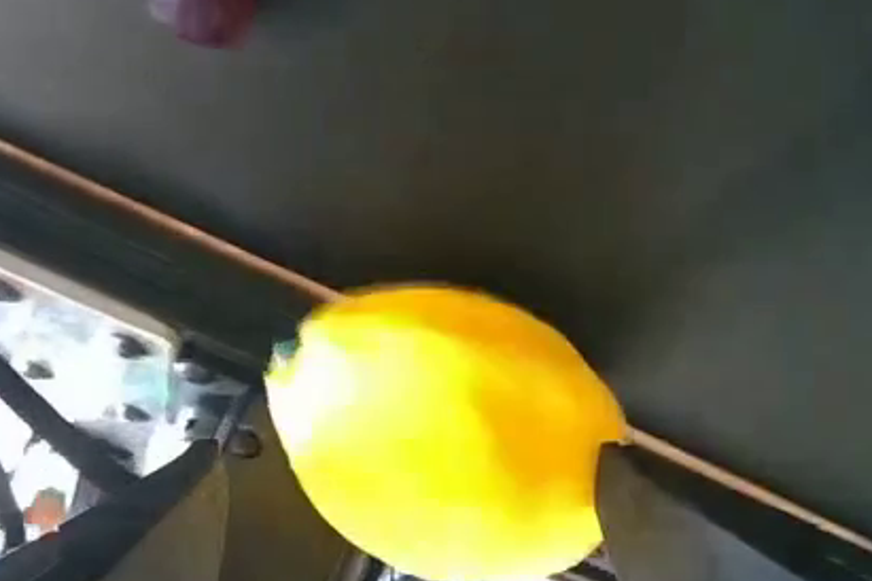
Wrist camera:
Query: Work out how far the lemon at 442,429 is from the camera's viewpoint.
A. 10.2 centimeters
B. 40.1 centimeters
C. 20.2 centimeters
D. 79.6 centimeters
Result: A.
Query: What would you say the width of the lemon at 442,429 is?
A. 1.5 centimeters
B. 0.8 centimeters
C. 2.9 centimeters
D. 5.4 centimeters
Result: D.
